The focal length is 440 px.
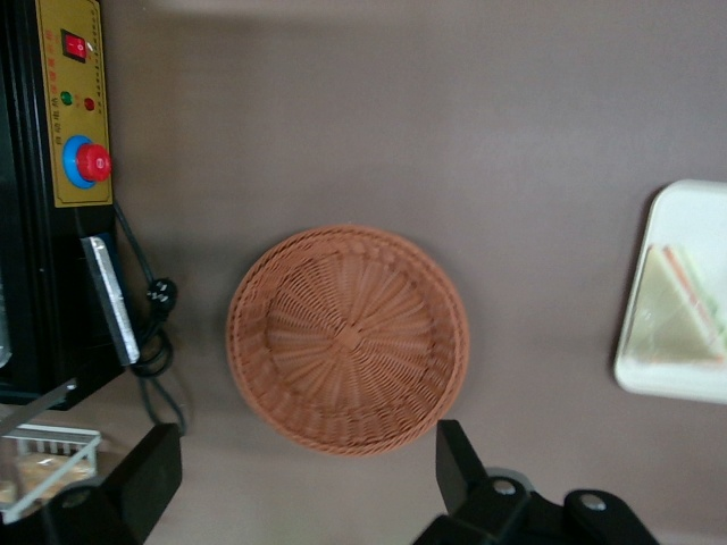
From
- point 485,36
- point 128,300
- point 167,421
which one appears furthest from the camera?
point 167,421

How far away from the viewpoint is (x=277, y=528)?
2.162ft

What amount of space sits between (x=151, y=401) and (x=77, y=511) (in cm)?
60.0

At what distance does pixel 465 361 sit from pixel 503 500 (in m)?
0.442

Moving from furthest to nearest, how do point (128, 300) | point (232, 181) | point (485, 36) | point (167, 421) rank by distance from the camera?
1. point (167, 421)
2. point (128, 300)
3. point (232, 181)
4. point (485, 36)

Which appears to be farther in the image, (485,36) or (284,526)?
(284,526)

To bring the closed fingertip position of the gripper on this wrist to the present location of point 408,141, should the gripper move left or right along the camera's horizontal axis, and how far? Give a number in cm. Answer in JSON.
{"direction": "right", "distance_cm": 6.2}

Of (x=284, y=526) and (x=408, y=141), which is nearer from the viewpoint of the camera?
(x=408, y=141)

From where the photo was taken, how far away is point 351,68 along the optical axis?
0.519 meters

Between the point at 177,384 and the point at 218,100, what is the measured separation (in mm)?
387

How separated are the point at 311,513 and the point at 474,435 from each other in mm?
269

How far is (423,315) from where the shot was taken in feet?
1.834

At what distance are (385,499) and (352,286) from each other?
0.322m

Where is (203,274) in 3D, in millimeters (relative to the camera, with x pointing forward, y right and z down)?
(583, -216, -6)

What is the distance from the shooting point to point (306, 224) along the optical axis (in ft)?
1.833

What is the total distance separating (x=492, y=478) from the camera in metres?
0.108

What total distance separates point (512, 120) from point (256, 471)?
589 millimetres

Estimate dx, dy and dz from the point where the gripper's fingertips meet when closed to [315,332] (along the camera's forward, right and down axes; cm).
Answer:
(41.2, -5.5, 1.8)

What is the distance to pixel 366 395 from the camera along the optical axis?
59.0cm

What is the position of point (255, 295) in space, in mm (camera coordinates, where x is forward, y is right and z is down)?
(536, -136, 21)

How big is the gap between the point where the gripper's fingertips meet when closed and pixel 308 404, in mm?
451

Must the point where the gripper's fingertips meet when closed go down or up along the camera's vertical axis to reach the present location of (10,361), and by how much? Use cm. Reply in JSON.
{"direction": "down", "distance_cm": 3.4}

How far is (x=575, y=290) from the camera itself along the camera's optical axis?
0.554 metres

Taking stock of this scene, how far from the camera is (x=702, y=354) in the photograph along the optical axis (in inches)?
21.92

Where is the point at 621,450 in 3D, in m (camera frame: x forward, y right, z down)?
(0.595, 0.347, 0.234)

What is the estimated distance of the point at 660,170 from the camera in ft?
1.697
